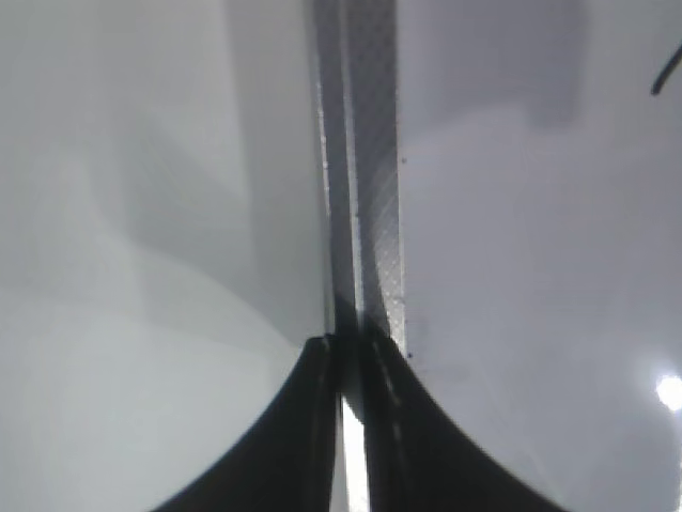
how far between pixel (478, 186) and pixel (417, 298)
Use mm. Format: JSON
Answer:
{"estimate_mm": 34}
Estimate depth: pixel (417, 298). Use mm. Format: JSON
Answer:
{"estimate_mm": 145}
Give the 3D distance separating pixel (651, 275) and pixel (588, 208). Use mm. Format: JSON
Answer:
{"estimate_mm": 30}
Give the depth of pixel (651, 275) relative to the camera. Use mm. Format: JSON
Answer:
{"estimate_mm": 152}
